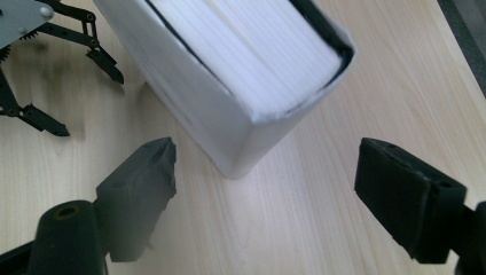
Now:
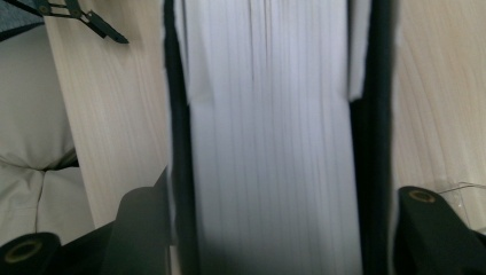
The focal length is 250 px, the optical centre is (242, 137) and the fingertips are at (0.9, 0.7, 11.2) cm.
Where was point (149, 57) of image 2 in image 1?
[88, 144]
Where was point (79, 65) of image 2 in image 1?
[9, 154]
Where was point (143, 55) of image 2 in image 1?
[83, 143]
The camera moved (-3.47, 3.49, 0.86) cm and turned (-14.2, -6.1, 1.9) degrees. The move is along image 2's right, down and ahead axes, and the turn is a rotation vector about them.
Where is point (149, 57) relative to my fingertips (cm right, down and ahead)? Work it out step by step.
Same point in image 1: (88, 144)
Lens distortion: small
With the camera's turn undone = (88, 144) rotated by (14.2, 6.1, -1.9) degrees = (119, 87)
Parallax in x = 119 - 149 = -30 px
Pixels from centre = 119 - 242 = -123 px
Depth = (focal length * move right - pixels from centre * move ahead) / parallax = (250 * (-3.47) - (-123) * 0.86) / (-30) = (-867.5 - (-105.78)) / (-30) = -761.72 / (-30) = 25.4 cm
Right of the camera = (x - centre x) * depth / focal length = (149 - 242) * 25.4 / 250 = -9.4 cm
Down from the camera = (y - centre y) * depth / focal length = (57 - 137) * 25.4 / 250 = -8.1 cm
From the fingertips = (right, down, depth) - fingertips = (-9.4, -8.1, 25.4) - (0.9, 0.7, 11.2) = (-10.3, -8.8, 14.2) cm
Between the fingers? no
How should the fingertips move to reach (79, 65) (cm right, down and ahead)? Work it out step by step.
Same point in image 1: (9, 154)
Lens distortion: small
With the camera's turn undone = (9, 154) rotated by (14.2, 6.1, -1.9) degrees = (52, 99)
Parallax in y = 99 - 65 = 34 px
Pixels from centre = 99 - 137 = -38 px
Depth = (focal length * move down - pixels from centre * move ahead) / parallax = (250 * 3.49 - (-38) * 0.86) / 34 = (872.5 - (-32.68)) / 34 = 905.18 / 34 = 26.6 cm
Right of the camera ~ -17.5 cm
Down from the camera ~ -7.7 cm
From the fingertips = (right, down, depth) - fingertips = (-17.5, -7.7, 26.6) - (0.9, 0.7, 11.2) = (-18.4, -8.4, 15.4) cm
Between the fingers? no
